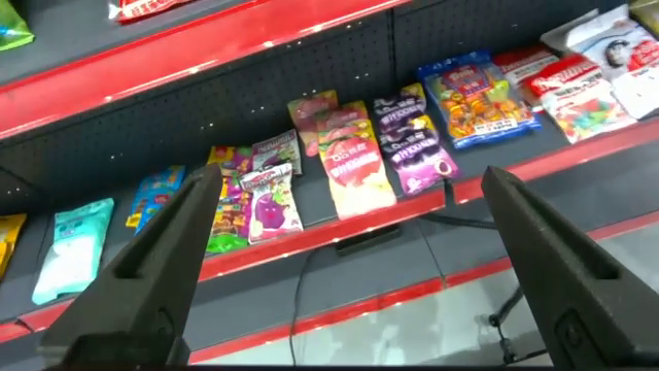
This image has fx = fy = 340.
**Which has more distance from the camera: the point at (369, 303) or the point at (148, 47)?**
point at (369, 303)

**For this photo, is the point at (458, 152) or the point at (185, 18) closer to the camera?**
point at (185, 18)

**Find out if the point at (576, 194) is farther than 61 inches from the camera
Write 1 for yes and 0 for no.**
0

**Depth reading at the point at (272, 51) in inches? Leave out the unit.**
25.9

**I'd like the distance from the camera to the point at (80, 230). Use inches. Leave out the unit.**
28.0

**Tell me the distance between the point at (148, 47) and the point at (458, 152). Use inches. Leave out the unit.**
21.3

